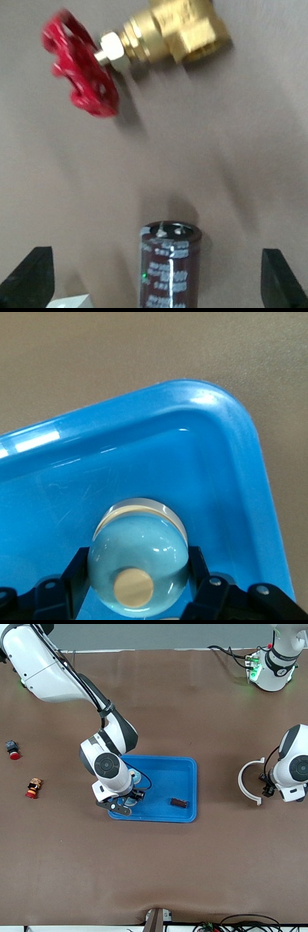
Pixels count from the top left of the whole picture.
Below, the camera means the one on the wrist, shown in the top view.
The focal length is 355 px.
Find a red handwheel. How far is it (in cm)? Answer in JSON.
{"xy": [78, 64], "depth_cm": 14.6}
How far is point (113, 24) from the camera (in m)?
0.185
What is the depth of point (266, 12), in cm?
16.0
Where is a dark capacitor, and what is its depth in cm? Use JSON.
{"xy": [170, 278], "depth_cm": 16.2}
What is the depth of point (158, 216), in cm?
19.1
